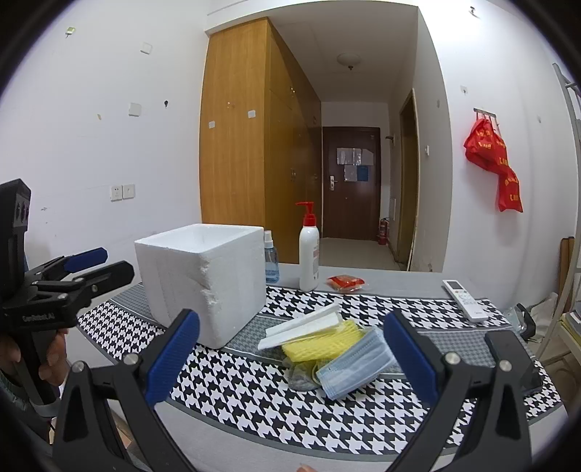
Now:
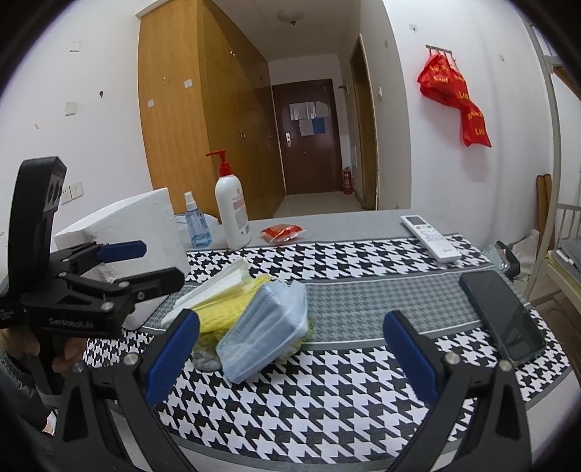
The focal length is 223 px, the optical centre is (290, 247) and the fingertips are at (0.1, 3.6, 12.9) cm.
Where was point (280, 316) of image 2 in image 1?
[382, 351]
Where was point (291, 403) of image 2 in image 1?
[372, 414]
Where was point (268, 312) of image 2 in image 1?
[373, 347]
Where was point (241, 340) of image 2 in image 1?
[344, 367]
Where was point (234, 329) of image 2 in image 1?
[340, 359]
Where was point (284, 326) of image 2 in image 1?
[384, 358]
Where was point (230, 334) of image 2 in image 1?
[334, 362]
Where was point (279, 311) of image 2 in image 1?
[381, 347]
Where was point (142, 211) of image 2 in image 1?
[245, 246]
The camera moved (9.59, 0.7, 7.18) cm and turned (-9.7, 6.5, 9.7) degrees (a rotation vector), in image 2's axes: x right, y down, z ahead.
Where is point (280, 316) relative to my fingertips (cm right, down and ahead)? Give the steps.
Same point in image 1: (382, 351)
Lens distortion: too large to triangulate
Estimated depth ≈ 16.0 cm
Right of the camera ≈ -0.8 cm
Down from the camera ≈ 5.2 cm
Offset = (right, down, depth) − fingertips = (-0.8, 5.2, 16.0) − (0.1, 3.6, 12.9) = (-0.9, 1.6, 3.1) cm
Between the fingers? no
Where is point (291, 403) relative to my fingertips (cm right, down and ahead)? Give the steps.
Same point in image 1: (372, 414)
Lens distortion: too large to triangulate
Estimated depth ≈ 15.4 cm
Right of the camera ≈ 0.1 cm
Down from the camera ≈ 13.1 cm
Offset = (right, down, depth) − fingertips = (0.1, 13.1, 15.4) − (0.1, 3.6, 12.9) = (0.0, 9.5, 2.5) cm
Between the fingers? no
